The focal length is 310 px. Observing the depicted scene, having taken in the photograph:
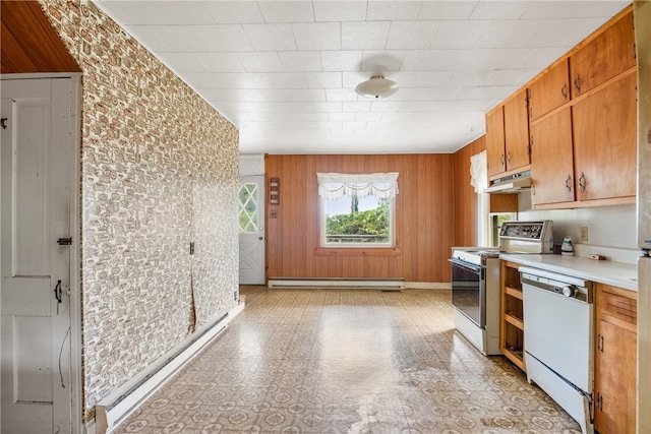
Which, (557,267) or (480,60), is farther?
(480,60)

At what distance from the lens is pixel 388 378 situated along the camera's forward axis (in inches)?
94.2

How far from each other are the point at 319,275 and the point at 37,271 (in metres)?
4.34

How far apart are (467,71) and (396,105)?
0.83m

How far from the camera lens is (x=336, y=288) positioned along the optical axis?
18.4 ft

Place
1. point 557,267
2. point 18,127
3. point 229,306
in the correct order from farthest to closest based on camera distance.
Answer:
point 229,306
point 557,267
point 18,127

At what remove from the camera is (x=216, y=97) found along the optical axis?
10.1 ft

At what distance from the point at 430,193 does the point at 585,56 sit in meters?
3.55

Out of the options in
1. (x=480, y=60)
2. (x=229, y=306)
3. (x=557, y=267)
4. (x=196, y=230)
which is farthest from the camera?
(x=229, y=306)

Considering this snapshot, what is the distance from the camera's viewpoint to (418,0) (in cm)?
171

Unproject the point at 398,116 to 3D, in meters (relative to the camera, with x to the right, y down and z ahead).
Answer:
(0.84, -1.17, 3.61)

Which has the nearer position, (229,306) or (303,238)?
(229,306)

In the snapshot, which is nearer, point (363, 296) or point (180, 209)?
point (180, 209)

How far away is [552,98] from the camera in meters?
2.48

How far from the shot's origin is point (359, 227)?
5824mm

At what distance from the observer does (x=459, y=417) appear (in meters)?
1.92

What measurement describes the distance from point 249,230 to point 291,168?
4.59ft

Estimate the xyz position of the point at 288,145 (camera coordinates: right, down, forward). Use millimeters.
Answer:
(-609, -1168, 5109)

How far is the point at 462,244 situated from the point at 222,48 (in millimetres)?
4553

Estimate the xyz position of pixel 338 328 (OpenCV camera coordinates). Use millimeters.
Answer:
(144, 1268, 3529)

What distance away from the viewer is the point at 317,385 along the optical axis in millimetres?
2287

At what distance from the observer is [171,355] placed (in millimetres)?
2502

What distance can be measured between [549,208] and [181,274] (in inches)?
123
